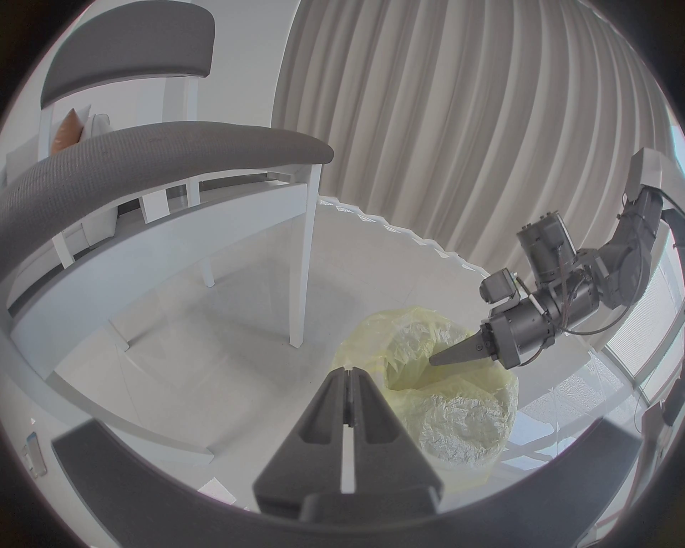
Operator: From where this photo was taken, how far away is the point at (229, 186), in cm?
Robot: Approximately 148.2 centimetres.
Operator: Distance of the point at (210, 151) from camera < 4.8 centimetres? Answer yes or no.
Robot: No.
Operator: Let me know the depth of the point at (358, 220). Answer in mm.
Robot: 1319 millimetres.
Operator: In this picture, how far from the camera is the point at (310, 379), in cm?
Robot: The depth is 39.8 centimetres.
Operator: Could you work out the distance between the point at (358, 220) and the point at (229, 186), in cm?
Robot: It comes to 128.0 centimetres.
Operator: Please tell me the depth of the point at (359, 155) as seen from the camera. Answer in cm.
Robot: The depth is 122.9 centimetres.
